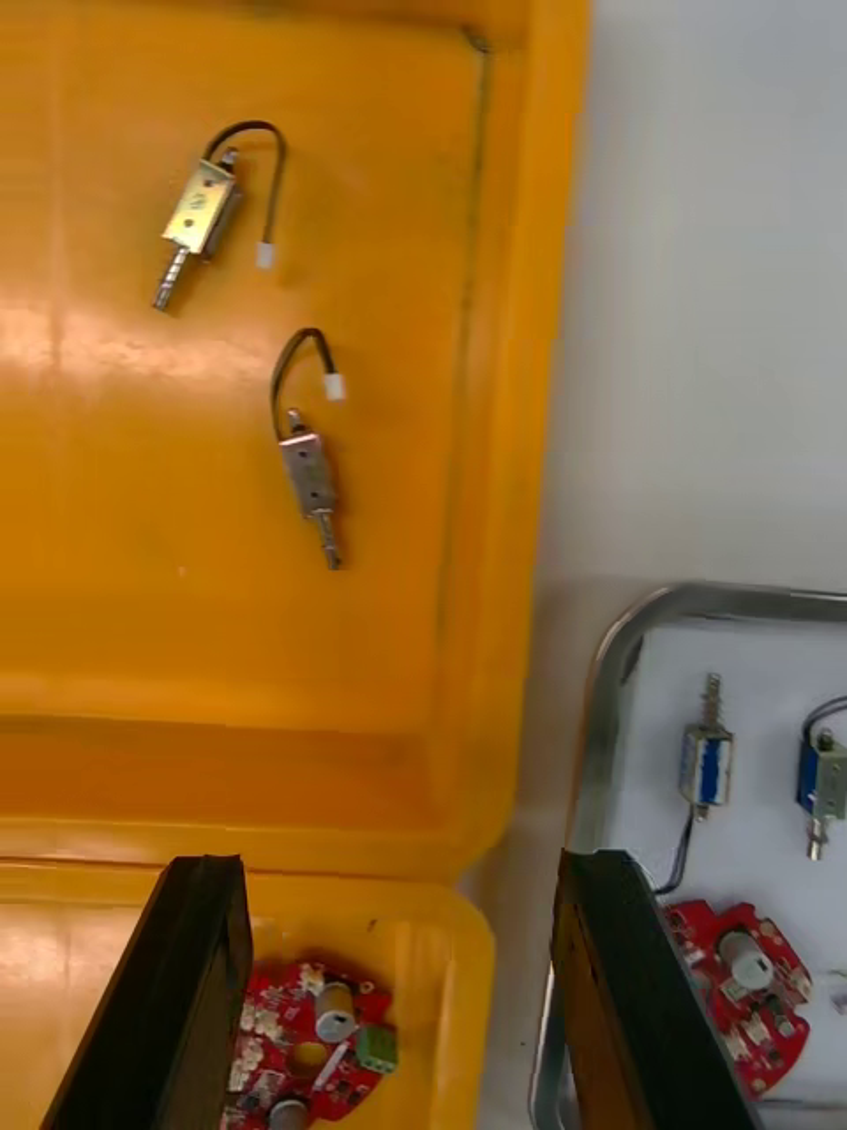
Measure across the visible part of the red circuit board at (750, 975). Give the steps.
Physical size ≈ 7.3 cm
Endpoints: (721, 914), (793, 1066)
Apparent size = √((793 - 721)² + (1066 - 914)²) = 168 px
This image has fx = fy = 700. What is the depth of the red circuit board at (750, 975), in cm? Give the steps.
Depth = focal length · physical size / apparent size = 700 · 7.3 / 168 = 30.4 cm
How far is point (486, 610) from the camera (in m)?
0.211
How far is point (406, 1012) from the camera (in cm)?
30.4
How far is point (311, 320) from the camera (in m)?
0.259
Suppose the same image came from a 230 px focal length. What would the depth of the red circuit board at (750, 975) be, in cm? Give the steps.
Depth = focal length · physical size / apparent size = 230 · 7.3 / 168 = 10.0 cm
